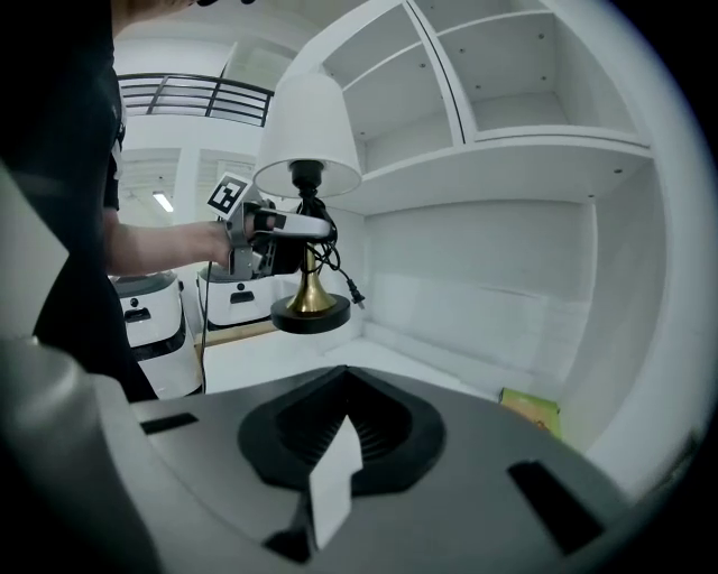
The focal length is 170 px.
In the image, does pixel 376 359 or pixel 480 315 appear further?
pixel 376 359

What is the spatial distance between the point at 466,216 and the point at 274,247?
0.485m

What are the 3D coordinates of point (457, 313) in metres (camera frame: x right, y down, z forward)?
(0.292, 0.082, 0.455)

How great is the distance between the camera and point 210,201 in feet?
0.602

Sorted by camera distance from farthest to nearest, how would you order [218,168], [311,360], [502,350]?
[218,168]
[311,360]
[502,350]

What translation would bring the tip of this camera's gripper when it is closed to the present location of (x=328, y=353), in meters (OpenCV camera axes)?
(-0.098, 0.187, 0.461)

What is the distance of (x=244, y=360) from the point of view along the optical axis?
19.47 inches

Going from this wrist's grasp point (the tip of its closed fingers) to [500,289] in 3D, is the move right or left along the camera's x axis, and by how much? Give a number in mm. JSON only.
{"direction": "right", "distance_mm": 380}

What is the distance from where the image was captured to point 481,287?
40.3 centimetres

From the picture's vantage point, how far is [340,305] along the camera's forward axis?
258 mm

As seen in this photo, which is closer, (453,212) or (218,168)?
(453,212)

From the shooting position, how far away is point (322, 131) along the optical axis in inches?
6.58

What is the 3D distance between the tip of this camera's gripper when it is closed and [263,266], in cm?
21.1

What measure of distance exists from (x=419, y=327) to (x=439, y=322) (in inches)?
2.98

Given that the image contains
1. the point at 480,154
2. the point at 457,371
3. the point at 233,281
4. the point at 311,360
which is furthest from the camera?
the point at 233,281

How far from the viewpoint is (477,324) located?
41.4 cm

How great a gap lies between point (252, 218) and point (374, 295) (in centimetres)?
53.2

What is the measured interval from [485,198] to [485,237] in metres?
0.101

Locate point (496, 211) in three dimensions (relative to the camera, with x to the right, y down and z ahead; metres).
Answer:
(0.364, -0.196, 0.353)

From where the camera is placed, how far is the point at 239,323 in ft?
3.301

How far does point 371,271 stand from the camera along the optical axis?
673 mm

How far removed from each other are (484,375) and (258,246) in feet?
1.999

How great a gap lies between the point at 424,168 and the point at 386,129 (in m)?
0.442

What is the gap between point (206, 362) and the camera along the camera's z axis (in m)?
0.442

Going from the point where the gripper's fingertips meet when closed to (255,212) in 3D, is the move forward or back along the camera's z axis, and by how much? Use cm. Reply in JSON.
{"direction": "forward", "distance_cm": 9.8}

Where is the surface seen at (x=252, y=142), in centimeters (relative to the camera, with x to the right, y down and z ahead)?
(-131.0, -178.3, 154.1)

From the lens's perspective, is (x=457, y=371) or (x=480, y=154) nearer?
(x=480, y=154)
